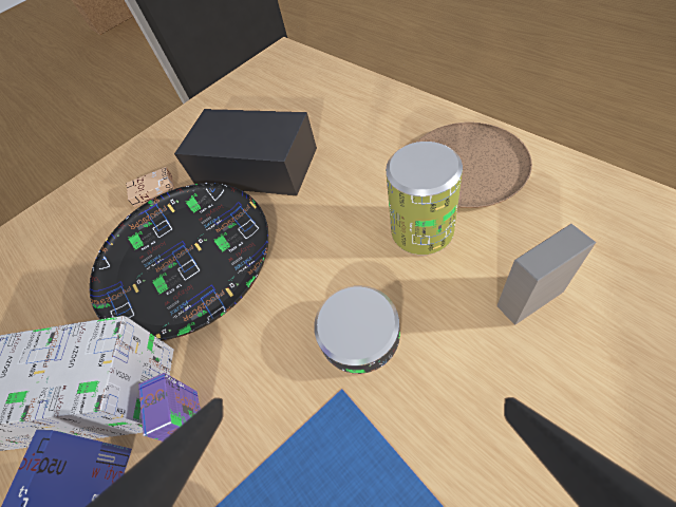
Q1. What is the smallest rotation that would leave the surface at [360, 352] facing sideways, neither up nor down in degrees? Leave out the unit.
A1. 90

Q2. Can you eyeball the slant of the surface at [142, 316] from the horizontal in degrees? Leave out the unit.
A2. 1

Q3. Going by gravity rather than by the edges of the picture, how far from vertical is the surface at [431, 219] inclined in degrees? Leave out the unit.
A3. 0

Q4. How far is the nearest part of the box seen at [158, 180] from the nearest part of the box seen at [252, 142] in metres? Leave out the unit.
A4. 0.03

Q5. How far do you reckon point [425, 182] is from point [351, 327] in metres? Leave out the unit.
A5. 0.16

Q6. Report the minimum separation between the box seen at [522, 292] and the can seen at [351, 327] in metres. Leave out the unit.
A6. 0.10

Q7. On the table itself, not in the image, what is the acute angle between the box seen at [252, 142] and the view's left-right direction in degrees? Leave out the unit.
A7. 15

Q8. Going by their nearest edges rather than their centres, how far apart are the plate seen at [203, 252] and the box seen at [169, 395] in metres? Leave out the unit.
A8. 0.06

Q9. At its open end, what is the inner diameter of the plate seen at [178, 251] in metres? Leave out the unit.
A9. 0.23

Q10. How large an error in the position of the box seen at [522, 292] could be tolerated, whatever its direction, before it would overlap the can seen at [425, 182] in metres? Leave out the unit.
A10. 0.09

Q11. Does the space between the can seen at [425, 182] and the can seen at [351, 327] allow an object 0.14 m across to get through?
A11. Nope.

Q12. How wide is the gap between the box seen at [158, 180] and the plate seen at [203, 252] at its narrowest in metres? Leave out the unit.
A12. 0.02

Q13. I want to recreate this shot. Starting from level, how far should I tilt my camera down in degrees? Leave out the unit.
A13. 55

